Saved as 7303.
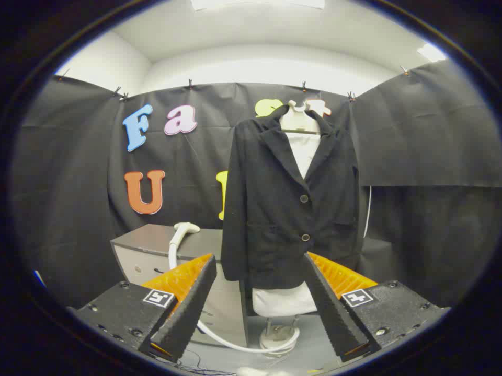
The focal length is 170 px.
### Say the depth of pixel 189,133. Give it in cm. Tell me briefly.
Its depth is about 87.9 cm.

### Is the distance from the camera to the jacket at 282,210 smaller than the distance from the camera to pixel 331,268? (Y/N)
N

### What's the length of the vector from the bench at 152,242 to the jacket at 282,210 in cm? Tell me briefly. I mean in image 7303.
I'd say 48.3 cm.

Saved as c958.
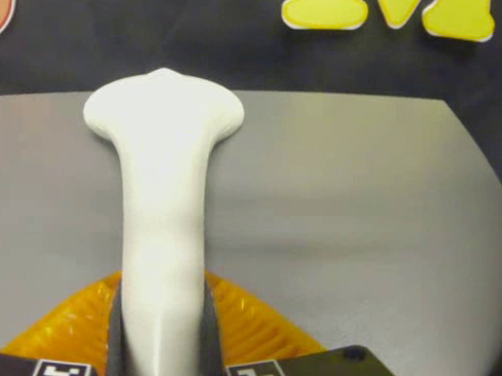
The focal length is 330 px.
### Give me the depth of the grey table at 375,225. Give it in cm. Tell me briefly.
That's 17.6 cm.

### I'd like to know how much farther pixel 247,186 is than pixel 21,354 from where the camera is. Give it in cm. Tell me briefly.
by 12.3 cm

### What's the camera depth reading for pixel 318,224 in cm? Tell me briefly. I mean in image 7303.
I'd estimate 45.7 cm.

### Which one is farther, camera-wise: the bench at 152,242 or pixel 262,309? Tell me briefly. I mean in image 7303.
The bench at 152,242 is further.

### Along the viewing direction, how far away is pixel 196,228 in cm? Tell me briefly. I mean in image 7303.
Somewhere near 71.1 cm.

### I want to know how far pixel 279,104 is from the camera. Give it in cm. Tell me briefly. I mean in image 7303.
Approximately 92.3 cm.

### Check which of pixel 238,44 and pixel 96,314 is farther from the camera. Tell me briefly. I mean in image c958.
Pixel 238,44 is the farther one.

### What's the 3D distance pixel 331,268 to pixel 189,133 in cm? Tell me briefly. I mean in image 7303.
It's about 97.9 cm.

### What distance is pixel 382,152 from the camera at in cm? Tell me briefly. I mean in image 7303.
73.3 cm or so.

